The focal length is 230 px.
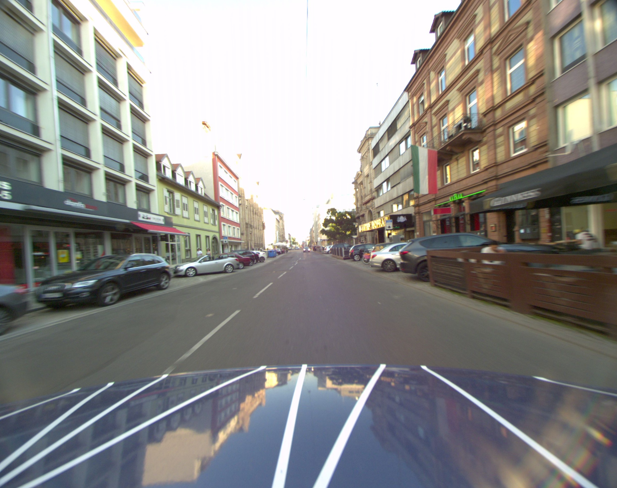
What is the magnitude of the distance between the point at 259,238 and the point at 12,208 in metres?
55.3

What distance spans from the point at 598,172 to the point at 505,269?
1953mm

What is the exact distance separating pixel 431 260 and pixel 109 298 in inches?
407

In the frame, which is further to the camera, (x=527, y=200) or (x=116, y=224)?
(x=116, y=224)

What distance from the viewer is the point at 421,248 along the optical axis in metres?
8.46

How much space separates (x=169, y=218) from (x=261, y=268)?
8.53 meters

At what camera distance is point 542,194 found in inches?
153

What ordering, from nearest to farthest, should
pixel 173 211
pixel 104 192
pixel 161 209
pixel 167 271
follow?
pixel 167 271 < pixel 104 192 < pixel 161 209 < pixel 173 211

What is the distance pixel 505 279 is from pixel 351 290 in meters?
4.58

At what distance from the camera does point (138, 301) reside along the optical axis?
8.57m

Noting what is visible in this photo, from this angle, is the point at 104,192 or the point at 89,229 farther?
the point at 104,192

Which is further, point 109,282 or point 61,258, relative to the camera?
point 61,258

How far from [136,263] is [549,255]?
13933 mm

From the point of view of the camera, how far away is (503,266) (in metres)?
4.72

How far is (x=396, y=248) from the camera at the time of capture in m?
11.6

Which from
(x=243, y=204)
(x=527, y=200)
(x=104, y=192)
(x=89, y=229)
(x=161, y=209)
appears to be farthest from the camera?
(x=243, y=204)

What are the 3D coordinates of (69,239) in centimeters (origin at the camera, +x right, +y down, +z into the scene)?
(-1432, -23, 1364)

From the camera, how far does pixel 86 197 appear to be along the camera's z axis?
13229 mm

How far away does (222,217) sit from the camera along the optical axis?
34583mm

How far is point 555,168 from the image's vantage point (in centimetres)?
989

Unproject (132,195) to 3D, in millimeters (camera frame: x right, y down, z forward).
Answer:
(-12526, -3454, 16296)

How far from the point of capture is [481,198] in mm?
14936

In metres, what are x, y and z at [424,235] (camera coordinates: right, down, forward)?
(10.97, -0.82, 22.21)
